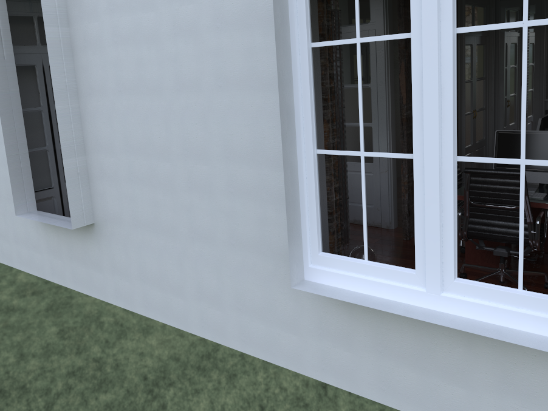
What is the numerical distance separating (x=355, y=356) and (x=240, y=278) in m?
0.89

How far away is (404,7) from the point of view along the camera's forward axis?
200 inches

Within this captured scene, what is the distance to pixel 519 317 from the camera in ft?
7.67

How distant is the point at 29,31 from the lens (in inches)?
229

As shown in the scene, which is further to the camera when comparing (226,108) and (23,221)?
(23,221)

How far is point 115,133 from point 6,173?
194cm

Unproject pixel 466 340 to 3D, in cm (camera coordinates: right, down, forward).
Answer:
(93, 65, 266)

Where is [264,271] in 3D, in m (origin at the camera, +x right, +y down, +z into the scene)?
(-0.06, 0.41, 3.40)

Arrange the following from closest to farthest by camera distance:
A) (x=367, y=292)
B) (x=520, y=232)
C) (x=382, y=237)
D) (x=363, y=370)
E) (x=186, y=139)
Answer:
(x=520, y=232), (x=367, y=292), (x=363, y=370), (x=186, y=139), (x=382, y=237)

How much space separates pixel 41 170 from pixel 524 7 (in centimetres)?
548

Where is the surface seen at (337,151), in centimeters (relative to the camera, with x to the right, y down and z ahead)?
(32, -28, 274)

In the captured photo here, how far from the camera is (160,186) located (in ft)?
12.6

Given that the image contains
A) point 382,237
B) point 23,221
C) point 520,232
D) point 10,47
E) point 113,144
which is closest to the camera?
point 520,232

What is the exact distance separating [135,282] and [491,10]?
5875 millimetres

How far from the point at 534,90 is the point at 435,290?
5720 millimetres

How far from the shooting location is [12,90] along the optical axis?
474cm

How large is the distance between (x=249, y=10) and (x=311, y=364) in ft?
6.99

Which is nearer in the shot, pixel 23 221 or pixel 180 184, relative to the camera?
pixel 180 184

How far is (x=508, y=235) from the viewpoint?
161 inches

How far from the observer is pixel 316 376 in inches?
131

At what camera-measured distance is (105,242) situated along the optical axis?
4.45 meters

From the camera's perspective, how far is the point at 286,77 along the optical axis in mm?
2711

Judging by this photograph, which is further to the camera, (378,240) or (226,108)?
(378,240)
